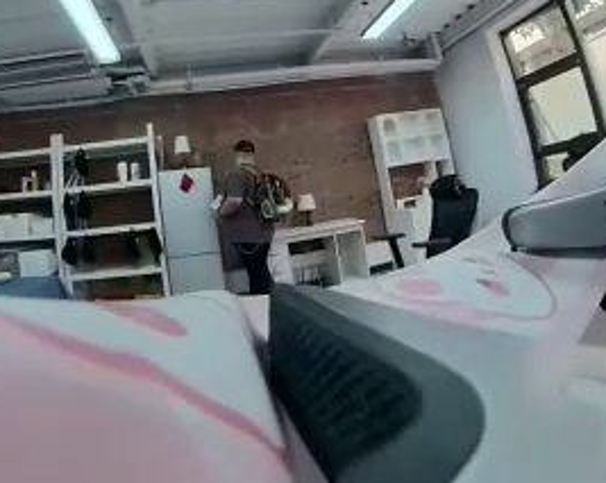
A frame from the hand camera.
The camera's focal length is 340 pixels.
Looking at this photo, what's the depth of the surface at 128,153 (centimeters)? approximately 317.9 cm
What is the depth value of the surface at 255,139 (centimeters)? approximately 377.1 cm
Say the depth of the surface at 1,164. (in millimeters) approximately 2670 mm
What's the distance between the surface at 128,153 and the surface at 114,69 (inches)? approximately 35.9 in
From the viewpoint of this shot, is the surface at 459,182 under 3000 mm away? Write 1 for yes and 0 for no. 1
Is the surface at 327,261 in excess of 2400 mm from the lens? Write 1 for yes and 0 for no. 1
